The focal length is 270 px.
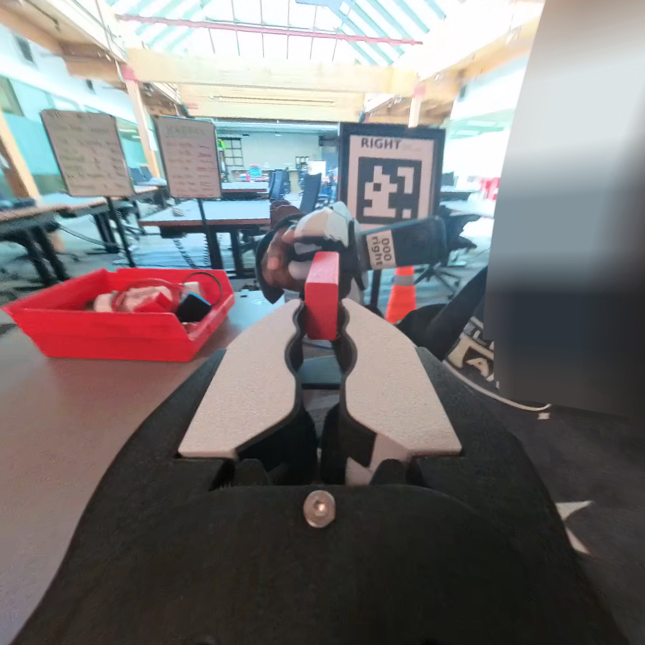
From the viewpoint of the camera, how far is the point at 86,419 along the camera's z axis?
361mm

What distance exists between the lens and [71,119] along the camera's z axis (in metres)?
1.10

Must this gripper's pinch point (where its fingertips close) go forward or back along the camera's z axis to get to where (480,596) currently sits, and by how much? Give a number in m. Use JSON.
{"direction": "back", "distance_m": 0.104}

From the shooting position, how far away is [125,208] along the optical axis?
13.056ft

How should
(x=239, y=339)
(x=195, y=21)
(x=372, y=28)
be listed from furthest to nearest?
(x=372, y=28), (x=195, y=21), (x=239, y=339)

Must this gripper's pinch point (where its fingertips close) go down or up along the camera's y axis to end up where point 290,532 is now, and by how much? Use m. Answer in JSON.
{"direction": "down", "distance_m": 0.046}

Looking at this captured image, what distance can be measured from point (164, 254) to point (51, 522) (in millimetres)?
4181

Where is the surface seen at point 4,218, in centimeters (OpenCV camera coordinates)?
(-215.6, -70.4, 183.3)

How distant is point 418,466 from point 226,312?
1.868ft

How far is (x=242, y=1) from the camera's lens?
14.431ft

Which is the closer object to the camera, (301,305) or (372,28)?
(301,305)

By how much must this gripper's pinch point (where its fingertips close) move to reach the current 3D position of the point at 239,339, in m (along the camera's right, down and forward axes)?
(-0.030, 0.016, -0.045)

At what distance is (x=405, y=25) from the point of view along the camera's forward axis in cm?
471.3

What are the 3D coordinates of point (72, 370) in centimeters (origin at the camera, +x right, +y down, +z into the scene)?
(-41.6, 8.0, 45.0)

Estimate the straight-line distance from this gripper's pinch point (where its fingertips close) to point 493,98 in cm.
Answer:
700.6

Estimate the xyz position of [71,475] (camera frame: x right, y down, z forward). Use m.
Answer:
(-0.272, 0.165, 0.293)

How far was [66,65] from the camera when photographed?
4856mm

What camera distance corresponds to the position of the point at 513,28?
3977mm

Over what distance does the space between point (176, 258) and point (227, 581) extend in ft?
13.61

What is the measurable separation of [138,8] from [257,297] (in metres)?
7.01

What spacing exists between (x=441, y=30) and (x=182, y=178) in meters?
5.87

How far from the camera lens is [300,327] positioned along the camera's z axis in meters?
0.12

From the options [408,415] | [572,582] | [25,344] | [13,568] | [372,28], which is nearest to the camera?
[572,582]

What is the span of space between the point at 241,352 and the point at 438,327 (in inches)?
12.77

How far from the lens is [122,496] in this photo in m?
0.06

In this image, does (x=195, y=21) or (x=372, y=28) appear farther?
(x=372, y=28)

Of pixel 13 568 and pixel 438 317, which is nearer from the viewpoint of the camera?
pixel 13 568
